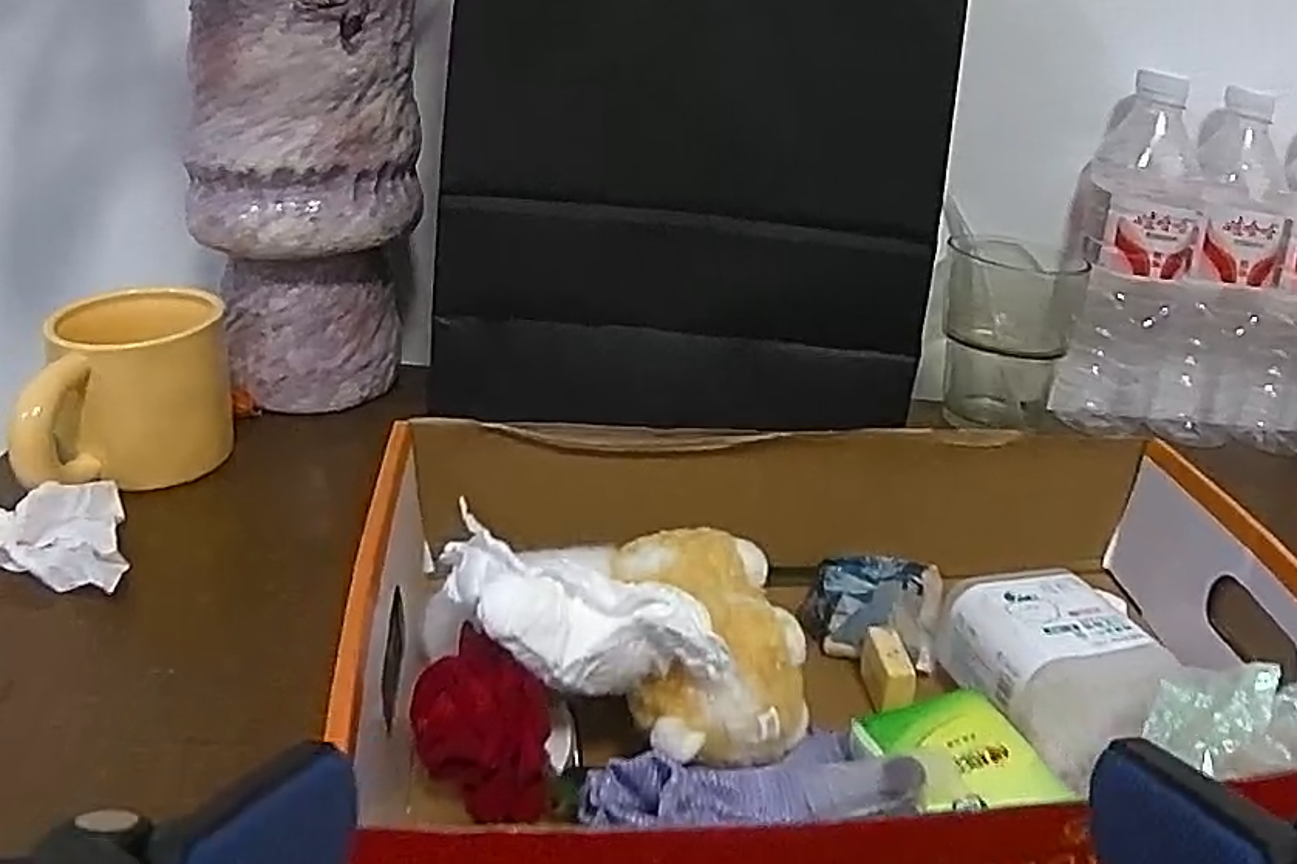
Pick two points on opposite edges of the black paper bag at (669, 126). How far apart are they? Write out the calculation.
Actual size ~ 25.5 cm
Edges: (446, 105), (947, 154)
Size in pixels = sqrt((947 - 446)**2 + (154 - 105)**2) = 503 px
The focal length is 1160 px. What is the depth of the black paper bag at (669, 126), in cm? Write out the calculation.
Distance from the camera = focal length * actual size / size in pixels = 1160 * 25.5 / 503 = 58.8 cm
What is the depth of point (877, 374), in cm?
61.5
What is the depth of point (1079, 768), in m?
0.361
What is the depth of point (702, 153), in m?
0.570
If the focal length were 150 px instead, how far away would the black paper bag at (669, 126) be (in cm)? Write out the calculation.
Distance from the camera = focal length * actual size / size in pixels = 150 * 25.5 / 503 = 7.6 cm
